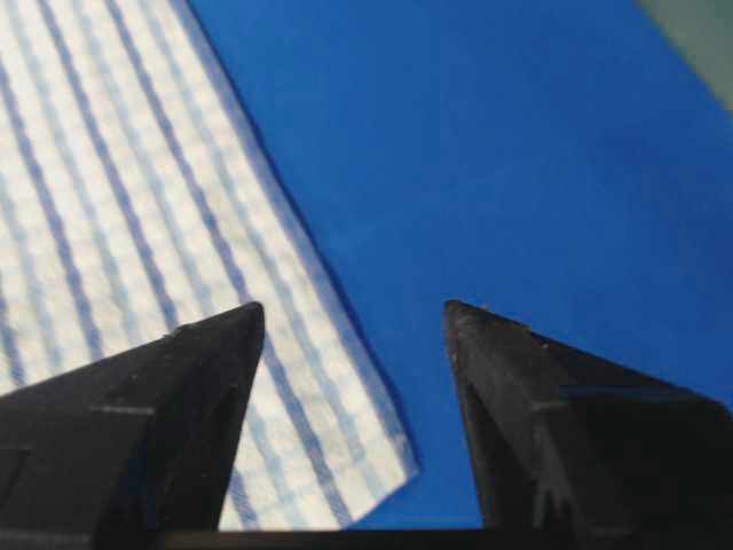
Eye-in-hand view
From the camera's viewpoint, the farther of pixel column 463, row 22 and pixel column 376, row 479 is pixel column 463, row 22.
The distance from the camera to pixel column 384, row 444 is 24.5 centimetres.
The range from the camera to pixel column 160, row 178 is 28.7 centimetres.
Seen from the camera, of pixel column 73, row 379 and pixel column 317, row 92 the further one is pixel column 317, row 92.
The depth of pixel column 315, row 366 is 25.7 centimetres.
